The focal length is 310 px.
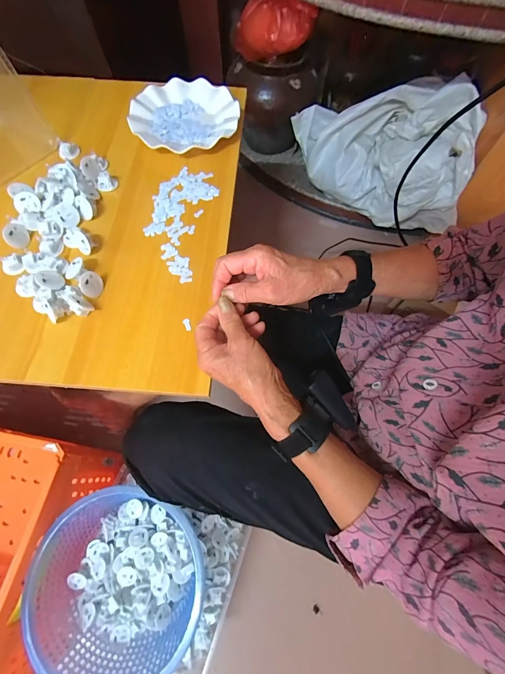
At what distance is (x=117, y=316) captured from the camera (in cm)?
40.0

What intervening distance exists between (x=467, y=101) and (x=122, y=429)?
1240mm

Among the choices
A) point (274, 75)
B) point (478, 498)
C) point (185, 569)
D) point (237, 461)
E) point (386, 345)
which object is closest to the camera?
point (478, 498)

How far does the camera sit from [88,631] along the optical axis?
0.519m

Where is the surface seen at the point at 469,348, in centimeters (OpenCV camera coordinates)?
(22.1, 1.2, 31.5)

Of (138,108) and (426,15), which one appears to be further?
(426,15)

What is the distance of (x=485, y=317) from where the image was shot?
32.0cm

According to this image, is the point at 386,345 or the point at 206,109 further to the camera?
the point at 206,109

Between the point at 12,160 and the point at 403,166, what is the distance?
889 mm

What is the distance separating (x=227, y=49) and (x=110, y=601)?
4.962 feet

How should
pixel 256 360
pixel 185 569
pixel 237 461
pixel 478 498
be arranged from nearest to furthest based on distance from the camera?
pixel 478 498
pixel 256 360
pixel 237 461
pixel 185 569

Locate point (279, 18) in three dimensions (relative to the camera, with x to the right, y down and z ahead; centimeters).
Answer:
(6.9, -83.0, 80.8)

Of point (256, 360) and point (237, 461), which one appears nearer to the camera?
point (256, 360)

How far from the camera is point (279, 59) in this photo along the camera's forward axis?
0.881 meters

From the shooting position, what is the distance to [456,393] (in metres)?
0.296

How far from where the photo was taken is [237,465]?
37.0cm

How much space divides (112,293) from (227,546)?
52.8 centimetres

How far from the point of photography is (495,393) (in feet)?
0.897

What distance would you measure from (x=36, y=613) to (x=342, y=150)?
1233mm

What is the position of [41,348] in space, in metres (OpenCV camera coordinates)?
(-0.264, 0.014, 0.388)

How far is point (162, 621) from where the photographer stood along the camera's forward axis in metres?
0.525

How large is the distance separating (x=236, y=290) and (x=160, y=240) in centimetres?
17.9

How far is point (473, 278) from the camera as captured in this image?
374 mm
